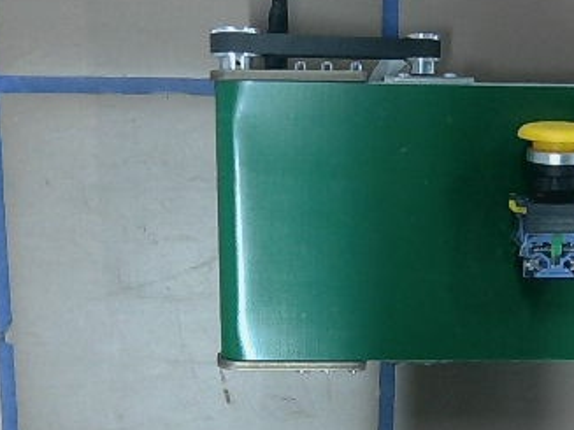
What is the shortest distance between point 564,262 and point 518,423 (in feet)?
0.489

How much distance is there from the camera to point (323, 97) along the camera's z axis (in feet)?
1.393

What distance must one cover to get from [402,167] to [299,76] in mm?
71

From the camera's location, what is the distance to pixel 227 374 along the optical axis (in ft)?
1.706

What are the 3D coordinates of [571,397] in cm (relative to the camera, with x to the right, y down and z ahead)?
(18.2, 11.7, 50.3)

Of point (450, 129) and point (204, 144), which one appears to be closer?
point (450, 129)

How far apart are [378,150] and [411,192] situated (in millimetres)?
28

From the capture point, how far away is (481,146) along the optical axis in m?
0.422

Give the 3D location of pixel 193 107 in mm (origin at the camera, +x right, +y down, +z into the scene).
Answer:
(-55, -64, 502)

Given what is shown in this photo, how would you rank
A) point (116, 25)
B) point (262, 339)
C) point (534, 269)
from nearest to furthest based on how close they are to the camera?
1. point (534, 269)
2. point (262, 339)
3. point (116, 25)

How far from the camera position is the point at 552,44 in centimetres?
48.1

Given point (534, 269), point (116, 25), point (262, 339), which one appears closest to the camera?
point (534, 269)

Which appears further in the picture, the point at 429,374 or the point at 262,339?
the point at 429,374

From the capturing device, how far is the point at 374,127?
42.5cm

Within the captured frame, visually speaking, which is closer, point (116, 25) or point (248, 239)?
point (248, 239)

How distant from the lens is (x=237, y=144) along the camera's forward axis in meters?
0.431

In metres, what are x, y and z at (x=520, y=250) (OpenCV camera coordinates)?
(0.122, 0.018, 0.415)

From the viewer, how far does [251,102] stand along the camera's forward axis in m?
0.428

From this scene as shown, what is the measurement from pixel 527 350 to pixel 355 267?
0.340 ft

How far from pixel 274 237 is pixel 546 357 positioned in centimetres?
16.1

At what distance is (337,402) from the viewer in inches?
20.33

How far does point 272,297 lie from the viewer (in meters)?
0.437

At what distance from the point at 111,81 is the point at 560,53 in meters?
0.270
